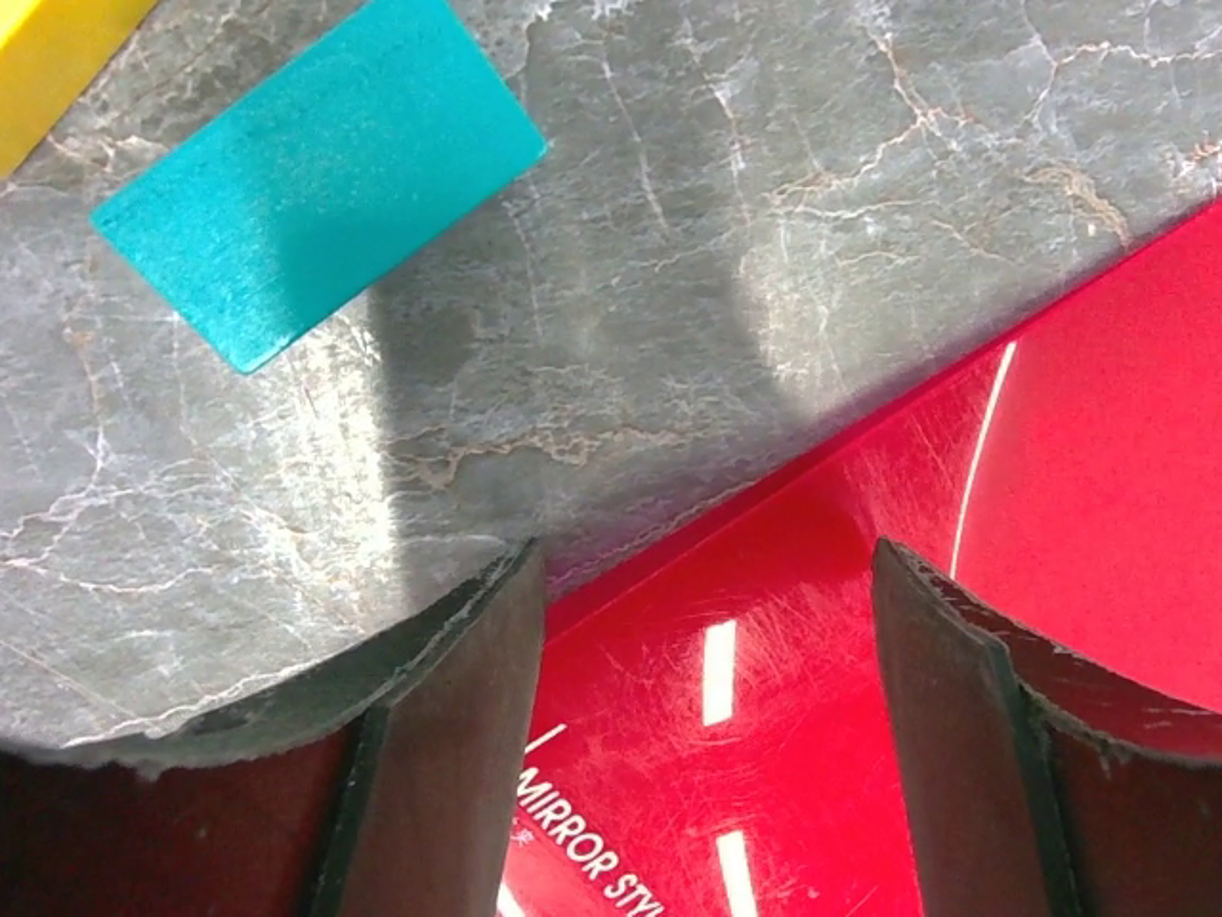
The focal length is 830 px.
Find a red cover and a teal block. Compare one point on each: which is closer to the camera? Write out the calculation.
Red cover: at (1182, 472), depth ~ 17.8 cm
Teal block: at (373, 142), depth ~ 10.0 cm
Depths: 10.0 < 17.8
Closer to the camera: teal block
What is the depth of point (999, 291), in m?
0.15
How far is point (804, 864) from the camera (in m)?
0.20
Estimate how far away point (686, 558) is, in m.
0.16
